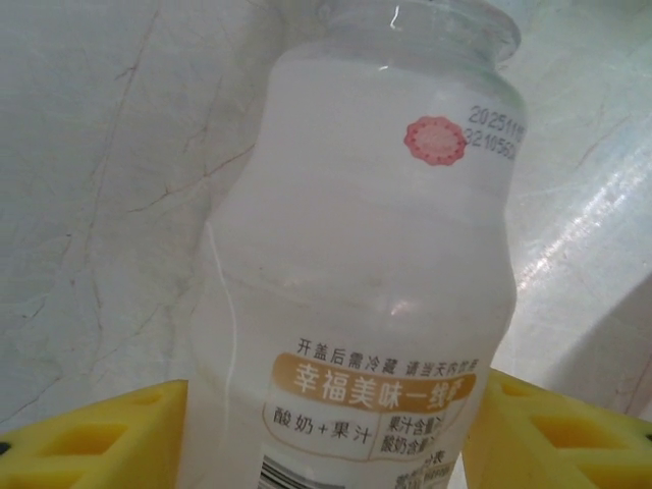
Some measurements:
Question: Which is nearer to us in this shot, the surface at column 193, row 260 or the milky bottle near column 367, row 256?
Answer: The milky bottle near column 367, row 256, by the look of it.

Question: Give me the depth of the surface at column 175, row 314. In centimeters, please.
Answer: Approximately 13.7 centimeters.

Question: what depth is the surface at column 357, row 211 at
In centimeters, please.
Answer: The surface at column 357, row 211 sits about 6.8 centimeters away.

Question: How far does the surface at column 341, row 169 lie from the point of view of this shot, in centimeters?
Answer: Depth: 7.0 centimeters.

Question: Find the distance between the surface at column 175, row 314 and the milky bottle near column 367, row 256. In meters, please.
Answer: Somewhere around 0.094 meters.

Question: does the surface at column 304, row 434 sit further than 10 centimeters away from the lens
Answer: no

